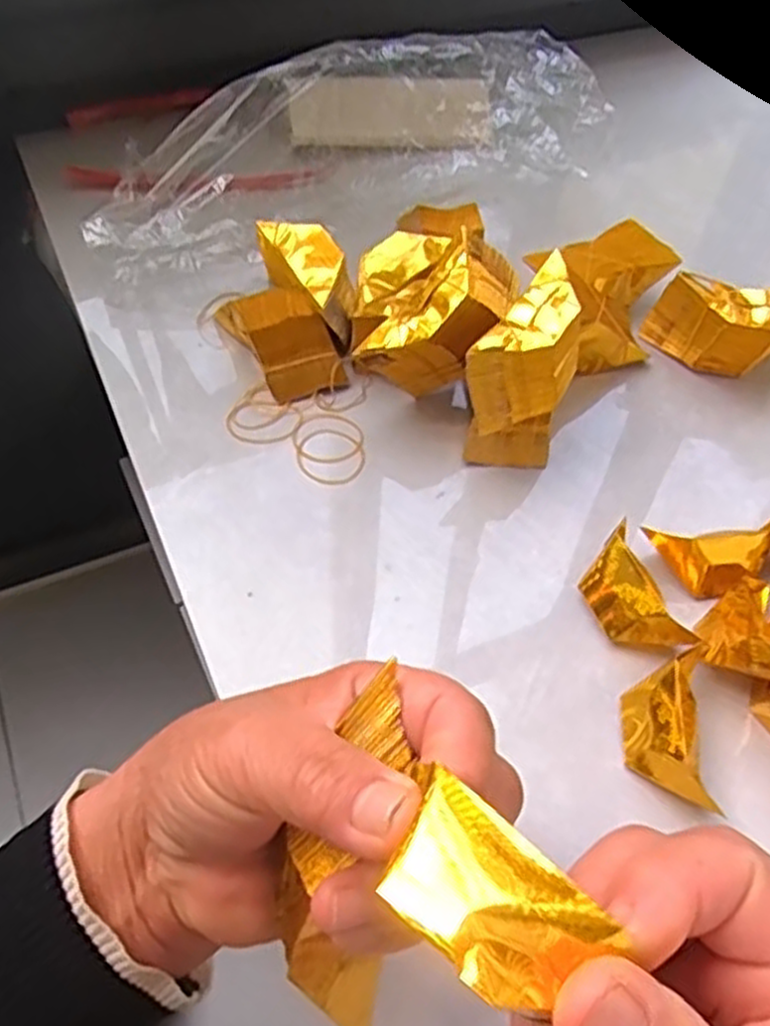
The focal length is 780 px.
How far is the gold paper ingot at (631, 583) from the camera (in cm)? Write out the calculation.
Opposite edges: (617, 525), (691, 645)
Physical size ~ 6.6 cm
Apparent size = sqrt((691 - 617)**2 + (645 - 525)**2) = 141 px
Distance from the camera = focal length * physical size / apparent size = 780 * 6.6 / 141 = 36.5 cm
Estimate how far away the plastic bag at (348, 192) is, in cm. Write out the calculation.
Opposite edges: (79, 231), (593, 74)
Physical size ~ 37.4 cm
Apparent size = sqrt((593 - 79)**2 + (231 - 74)**2) = 537 px
Distance from the camera = focal length * physical size / apparent size = 780 * 37.4 / 537 = 54.3 cm
